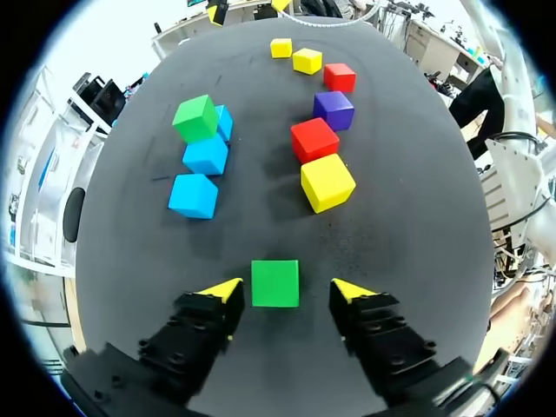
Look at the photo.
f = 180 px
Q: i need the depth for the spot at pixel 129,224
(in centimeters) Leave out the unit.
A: 16.2
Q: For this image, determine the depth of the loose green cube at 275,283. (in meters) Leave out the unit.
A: 0.108
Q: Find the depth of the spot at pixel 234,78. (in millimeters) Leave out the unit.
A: 219
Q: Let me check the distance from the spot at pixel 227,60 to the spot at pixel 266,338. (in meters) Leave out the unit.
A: 0.424
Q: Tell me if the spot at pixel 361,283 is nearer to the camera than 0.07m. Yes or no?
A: no
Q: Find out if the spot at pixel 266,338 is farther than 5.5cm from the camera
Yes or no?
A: yes
